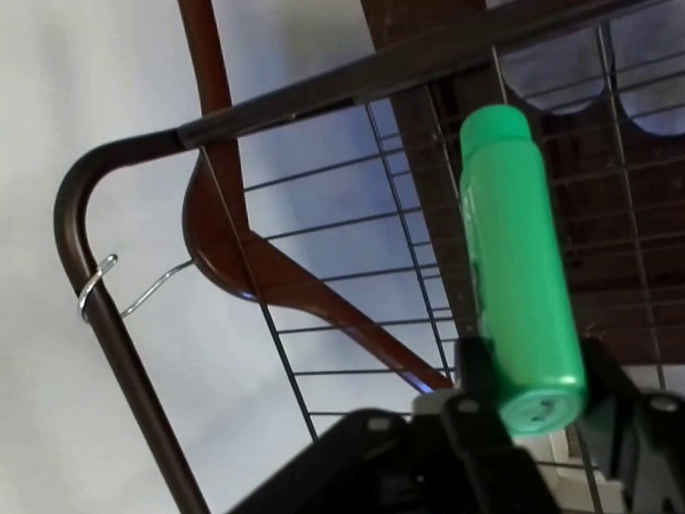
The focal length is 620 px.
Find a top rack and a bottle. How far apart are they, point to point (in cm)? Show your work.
Top rack: at (383, 75), depth ~ 28.4 cm
Bottle: at (522, 257), depth ~ 16.1 cm
Offset in the image plane ~ 10.3 cm
Depth offset = 28.4 - 16.1 = 12.3 cm
Straight-line distance = sqrt(offset in the image plane**2 + depth offset**2) = sqrt(10.3**2 + 12.3**2) = 16.0 cm
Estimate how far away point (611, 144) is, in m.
0.558
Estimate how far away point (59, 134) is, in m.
0.595
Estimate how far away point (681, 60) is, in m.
0.448
